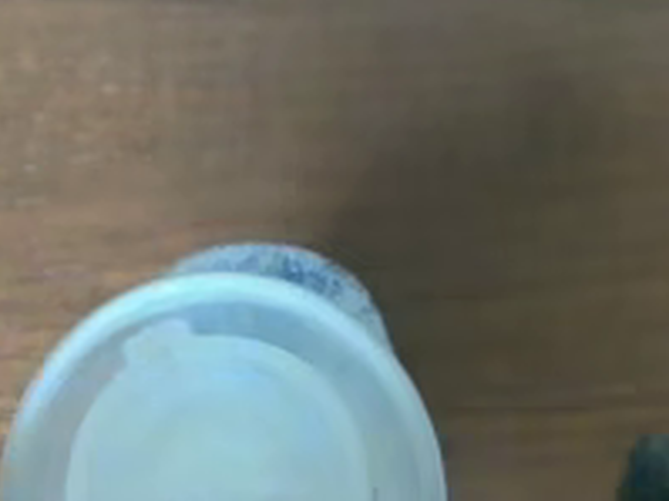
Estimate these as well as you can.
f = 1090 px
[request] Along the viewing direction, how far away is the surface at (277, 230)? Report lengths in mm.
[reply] 263 mm.
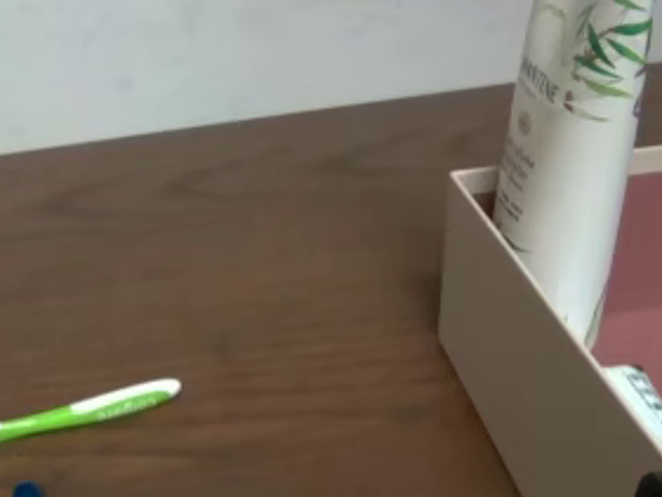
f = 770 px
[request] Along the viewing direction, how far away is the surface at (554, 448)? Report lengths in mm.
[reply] 267 mm.
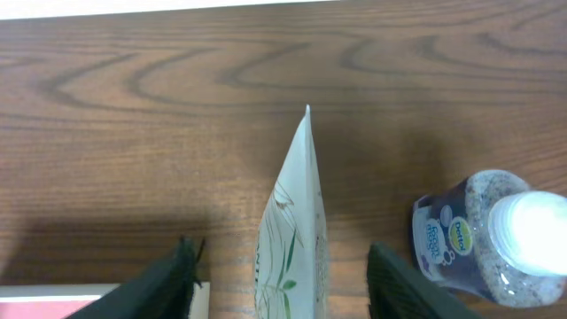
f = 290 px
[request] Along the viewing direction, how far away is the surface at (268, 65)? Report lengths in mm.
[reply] 322 mm.
